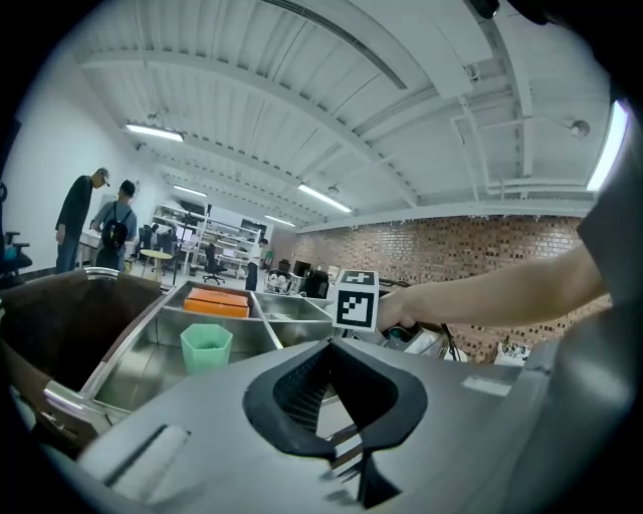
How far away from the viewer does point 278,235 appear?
188.97 inches

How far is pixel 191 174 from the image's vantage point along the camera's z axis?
283.0 centimetres

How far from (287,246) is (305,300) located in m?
4.343

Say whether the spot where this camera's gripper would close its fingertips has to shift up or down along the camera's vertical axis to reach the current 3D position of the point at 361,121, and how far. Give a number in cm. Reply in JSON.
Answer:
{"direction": "up", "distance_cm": 158.3}

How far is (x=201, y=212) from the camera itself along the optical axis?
3.780m

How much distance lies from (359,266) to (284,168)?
2501 millimetres

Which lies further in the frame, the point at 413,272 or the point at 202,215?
the point at 202,215

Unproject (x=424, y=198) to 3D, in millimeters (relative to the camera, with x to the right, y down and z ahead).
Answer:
(1818, -1075, 2320)

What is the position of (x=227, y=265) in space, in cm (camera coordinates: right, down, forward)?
(-300.9, 23.7, 432.6)

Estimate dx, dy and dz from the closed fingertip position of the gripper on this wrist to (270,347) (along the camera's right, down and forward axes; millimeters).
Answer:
(-100, 106, 127)

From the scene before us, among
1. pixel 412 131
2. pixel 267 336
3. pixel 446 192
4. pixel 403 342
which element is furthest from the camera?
pixel 446 192

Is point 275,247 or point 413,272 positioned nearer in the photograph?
point 413,272

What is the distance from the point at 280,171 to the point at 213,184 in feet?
8.309

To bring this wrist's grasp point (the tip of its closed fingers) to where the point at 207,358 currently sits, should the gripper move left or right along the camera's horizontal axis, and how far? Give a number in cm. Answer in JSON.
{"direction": "left", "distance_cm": 14.2}

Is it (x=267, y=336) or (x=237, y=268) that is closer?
(x=267, y=336)

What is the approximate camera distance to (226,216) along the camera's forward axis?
3.988 metres

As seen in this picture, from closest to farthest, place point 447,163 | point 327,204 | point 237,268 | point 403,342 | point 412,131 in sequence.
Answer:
point 403,342, point 412,131, point 447,163, point 327,204, point 237,268

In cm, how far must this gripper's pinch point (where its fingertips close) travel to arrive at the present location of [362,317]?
11.5

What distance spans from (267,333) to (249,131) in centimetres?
269.4

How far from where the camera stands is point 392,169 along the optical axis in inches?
76.79

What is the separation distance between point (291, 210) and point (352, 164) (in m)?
2.537

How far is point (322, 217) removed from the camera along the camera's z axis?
14.695ft

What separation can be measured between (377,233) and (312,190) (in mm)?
1569

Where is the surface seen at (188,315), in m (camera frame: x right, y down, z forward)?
(-0.239, 0.103, 0.207)

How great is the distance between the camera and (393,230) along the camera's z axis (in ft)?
8.987

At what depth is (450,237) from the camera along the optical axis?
186.1cm

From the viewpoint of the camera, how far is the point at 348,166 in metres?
2.188
